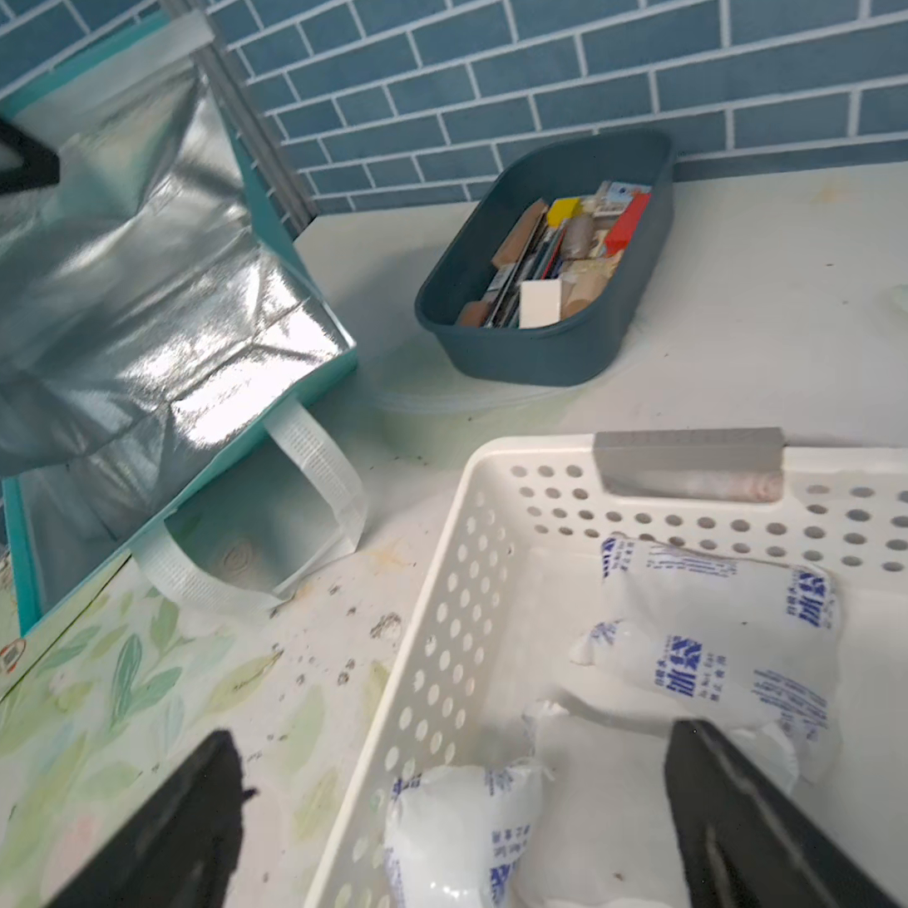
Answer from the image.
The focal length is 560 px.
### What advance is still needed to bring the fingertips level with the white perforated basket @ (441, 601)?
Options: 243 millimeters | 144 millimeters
144 millimeters

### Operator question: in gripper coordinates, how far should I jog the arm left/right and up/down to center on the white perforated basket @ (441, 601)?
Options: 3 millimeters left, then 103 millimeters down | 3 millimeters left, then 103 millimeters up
3 millimeters left, then 103 millimeters down

